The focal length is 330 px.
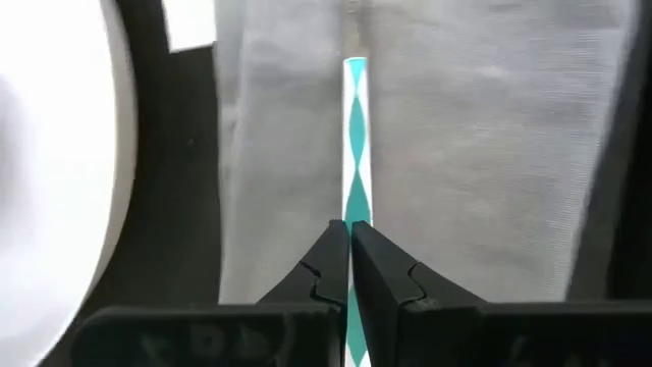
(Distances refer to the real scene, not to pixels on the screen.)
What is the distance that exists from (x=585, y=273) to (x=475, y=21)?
0.094 metres

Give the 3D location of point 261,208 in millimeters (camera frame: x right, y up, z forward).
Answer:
(-24, -9, 125)

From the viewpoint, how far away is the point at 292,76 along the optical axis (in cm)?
11.4

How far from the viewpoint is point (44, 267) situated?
15.1 centimetres

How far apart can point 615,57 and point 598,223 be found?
54 millimetres

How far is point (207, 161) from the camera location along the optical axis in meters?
0.134

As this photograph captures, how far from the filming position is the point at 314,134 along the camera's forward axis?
11.7cm

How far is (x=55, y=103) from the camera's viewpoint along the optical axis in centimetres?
13.8

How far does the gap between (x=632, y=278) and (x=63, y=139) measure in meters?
0.222

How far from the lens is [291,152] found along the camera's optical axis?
0.388ft

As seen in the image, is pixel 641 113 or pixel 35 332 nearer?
pixel 641 113

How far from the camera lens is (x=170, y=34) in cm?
12.9

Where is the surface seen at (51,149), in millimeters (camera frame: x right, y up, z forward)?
(-118, 15, 142)

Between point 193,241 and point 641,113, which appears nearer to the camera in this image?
point 641,113

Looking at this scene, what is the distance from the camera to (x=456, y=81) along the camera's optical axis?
110 millimetres

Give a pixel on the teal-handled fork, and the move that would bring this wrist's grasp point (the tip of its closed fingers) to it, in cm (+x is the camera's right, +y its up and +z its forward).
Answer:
[356, 144], offset (0.0, 3.2, 0.4)

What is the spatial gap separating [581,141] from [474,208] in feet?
0.130
